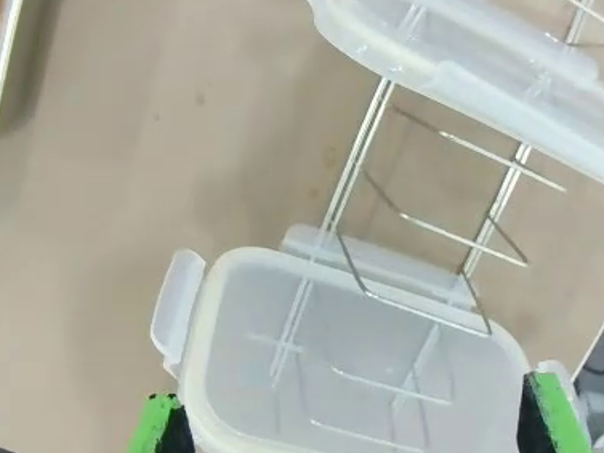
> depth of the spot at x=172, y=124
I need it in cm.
Approximately 32.0 cm.
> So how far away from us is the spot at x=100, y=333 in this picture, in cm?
Approximately 36.1 cm.
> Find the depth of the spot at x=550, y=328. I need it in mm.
Approximately 366 mm.
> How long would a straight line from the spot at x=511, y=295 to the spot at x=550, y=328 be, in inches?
Approximately 1.7 in.
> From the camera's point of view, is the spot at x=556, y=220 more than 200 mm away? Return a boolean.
True
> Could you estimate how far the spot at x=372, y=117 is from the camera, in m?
Approximately 0.321 m.
